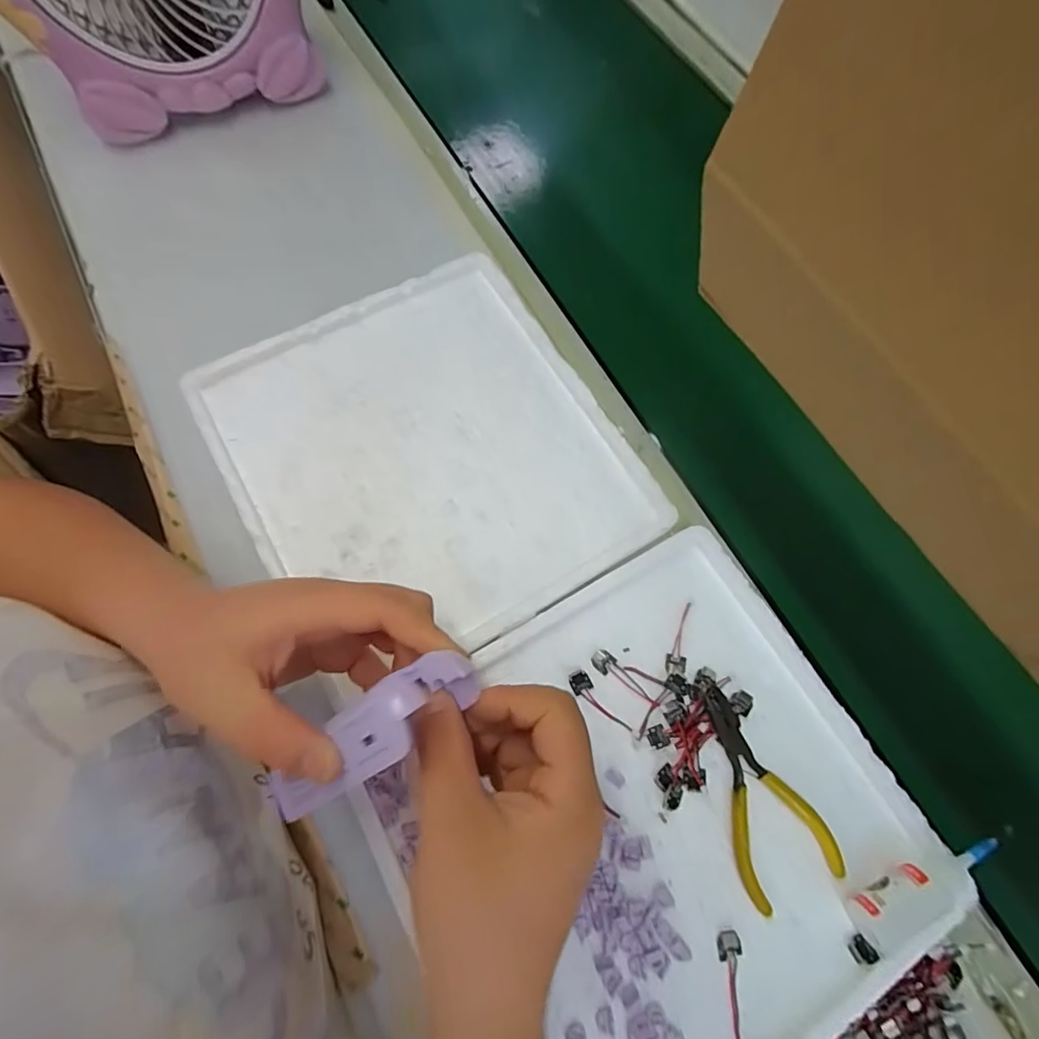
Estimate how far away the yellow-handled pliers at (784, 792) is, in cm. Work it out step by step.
Opposite edges: (703, 678), (768, 916)
Actual span parallel to the image plane ~ 14.1 cm
Span in pixels = sqrt((768 - 703)**2 + (916 - 678)**2) = 247 px
Focal length ~ 520 px
Depth = focal length * actual span / span in pixels = 520 * 14.1 / 247 = 29.7 cm
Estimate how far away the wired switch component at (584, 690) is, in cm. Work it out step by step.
Opposite edges: (579, 670), (631, 732)
Actual span parallel to the image plane ~ 4.9 cm
Span in pixels = sqrt((631 - 579)**2 + (732 - 670)**2) = 81 px
Depth = focal length * actual span / span in pixels = 520 * 4.9 / 81 = 31.5 cm
